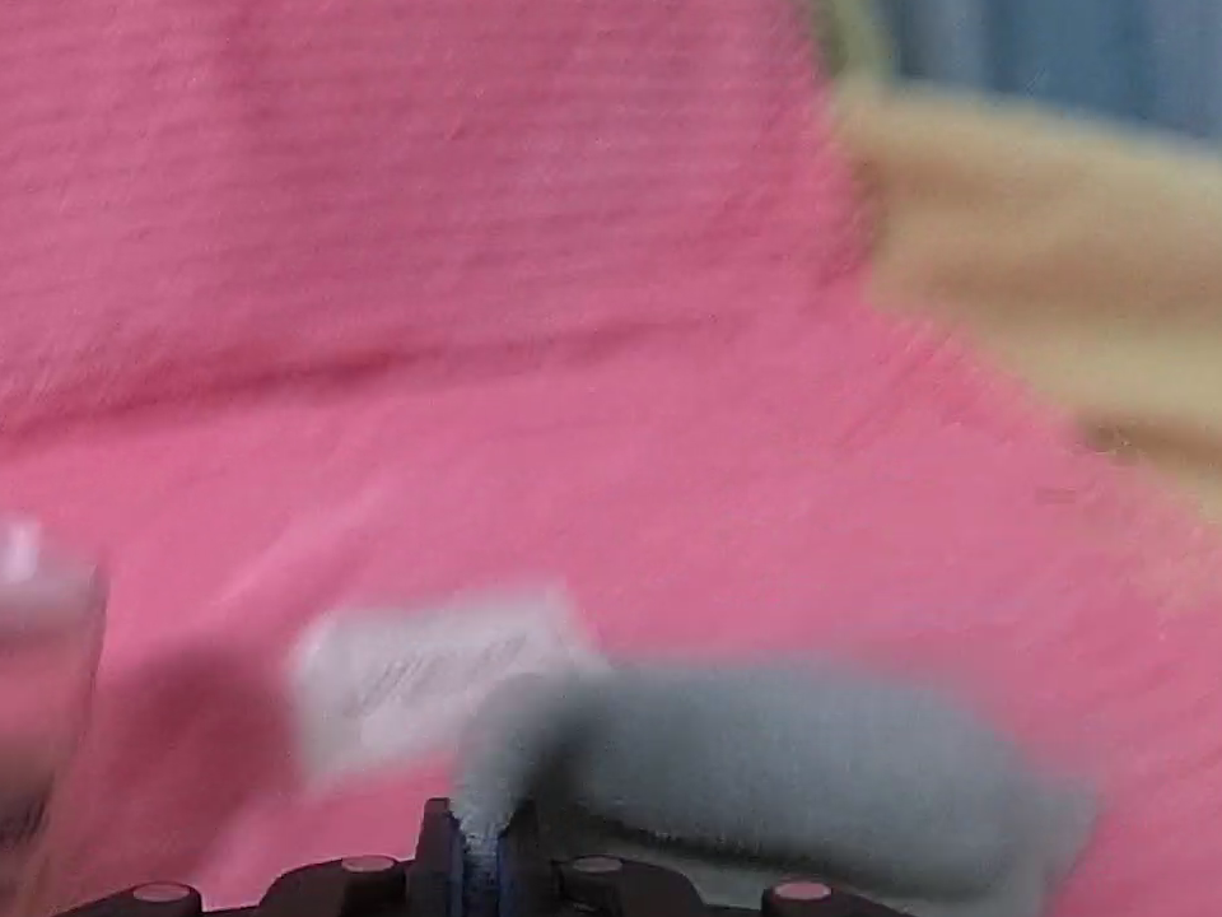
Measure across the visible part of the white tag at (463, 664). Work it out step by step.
Actual size ≈ 9.6 cm
Endpoints: (288, 714), (585, 630)
Size in the image = √((585 - 288)² + (714 - 630)²) = 309 px
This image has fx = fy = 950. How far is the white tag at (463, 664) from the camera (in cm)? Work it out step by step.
Distance from the camera = focal length · actual size / size in the image = 950 · 9.6 / 309 = 29.5 cm
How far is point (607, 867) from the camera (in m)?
0.10
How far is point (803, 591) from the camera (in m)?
0.31
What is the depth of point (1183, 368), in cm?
32.6
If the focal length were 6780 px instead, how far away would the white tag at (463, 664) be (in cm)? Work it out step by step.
Distance from the camera = focal length · actual size / size in the image = 6780 · 9.6 / 309 = 210.6 cm
